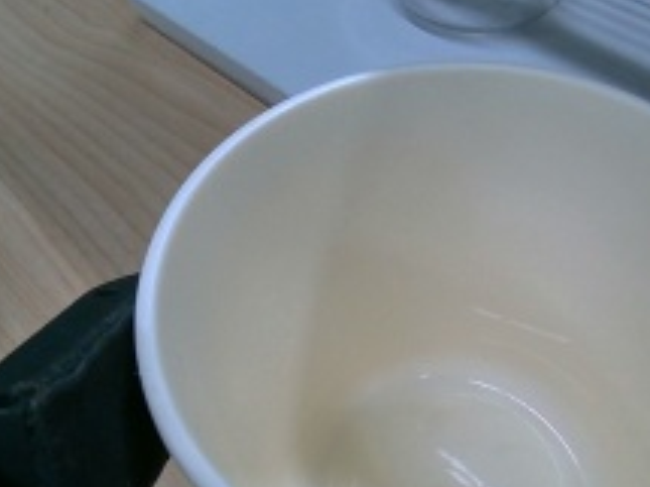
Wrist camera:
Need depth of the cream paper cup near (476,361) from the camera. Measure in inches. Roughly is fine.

6 in

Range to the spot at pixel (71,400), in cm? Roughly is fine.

7 cm

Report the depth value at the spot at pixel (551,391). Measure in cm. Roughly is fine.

14 cm

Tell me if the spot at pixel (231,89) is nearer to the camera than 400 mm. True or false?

true

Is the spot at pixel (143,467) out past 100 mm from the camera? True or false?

false

